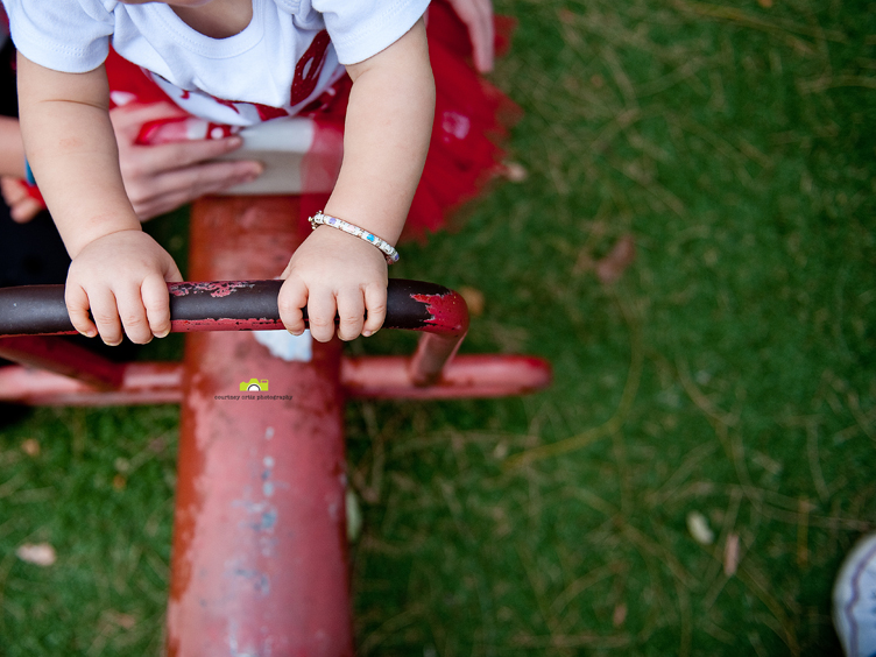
The beaded bracelet at pixel 357,233, length end to end, in millimetres?
44
distance from camera to the seesaw handlebar at pixel 193,311, in millimetres?
325
depth of the beaded bracelet at pixel 357,233
Give it in millimetres.
349
